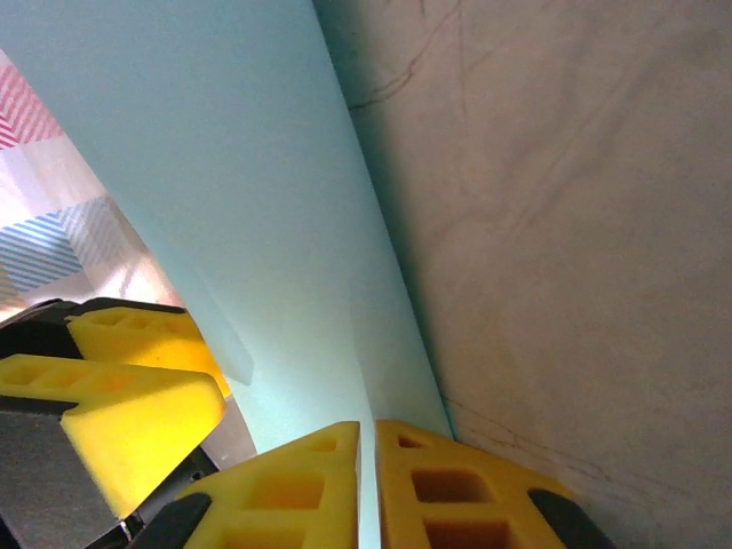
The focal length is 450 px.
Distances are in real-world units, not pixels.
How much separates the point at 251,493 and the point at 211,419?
0.068 metres

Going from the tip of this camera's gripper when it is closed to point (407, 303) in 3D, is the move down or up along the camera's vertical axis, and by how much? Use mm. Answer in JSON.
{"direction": "up", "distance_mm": 31}

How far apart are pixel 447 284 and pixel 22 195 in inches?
26.28

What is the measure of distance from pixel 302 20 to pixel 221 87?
0.017m

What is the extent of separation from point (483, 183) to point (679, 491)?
40mm

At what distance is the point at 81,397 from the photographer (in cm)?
11.7

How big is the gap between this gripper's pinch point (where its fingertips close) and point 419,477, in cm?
2.5

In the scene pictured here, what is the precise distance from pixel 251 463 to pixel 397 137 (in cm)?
5.6

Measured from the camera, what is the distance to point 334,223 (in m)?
0.069

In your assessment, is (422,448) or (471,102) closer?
(471,102)

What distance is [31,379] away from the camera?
12.5cm

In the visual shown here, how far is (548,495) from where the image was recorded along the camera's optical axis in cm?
6.2

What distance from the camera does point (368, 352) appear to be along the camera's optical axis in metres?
0.081

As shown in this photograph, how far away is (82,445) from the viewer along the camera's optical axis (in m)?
0.111

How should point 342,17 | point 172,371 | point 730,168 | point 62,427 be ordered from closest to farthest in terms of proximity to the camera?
point 730,168 < point 342,17 < point 62,427 < point 172,371

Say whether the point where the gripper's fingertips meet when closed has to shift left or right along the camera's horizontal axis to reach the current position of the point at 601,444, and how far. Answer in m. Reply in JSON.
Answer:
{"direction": "right", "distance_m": 0.028}

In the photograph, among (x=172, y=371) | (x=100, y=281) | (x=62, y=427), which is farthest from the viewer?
(x=100, y=281)

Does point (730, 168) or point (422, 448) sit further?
point (422, 448)

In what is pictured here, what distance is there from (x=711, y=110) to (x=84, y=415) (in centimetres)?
13.0

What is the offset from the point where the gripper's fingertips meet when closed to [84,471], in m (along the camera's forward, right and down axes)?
(0.020, -0.072, 0.015)

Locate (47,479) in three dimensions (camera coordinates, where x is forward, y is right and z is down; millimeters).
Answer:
(115, -81, 52)

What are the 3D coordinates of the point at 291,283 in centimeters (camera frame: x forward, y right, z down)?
(8.3, -1.3, 0.1)

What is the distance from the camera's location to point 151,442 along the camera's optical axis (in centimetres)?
12.1

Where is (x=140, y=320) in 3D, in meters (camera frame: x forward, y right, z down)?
(0.163, -0.080, 0.016)

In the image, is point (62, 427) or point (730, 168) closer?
point (730, 168)

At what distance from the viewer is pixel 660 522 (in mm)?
53

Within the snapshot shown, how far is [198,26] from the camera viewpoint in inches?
2.45
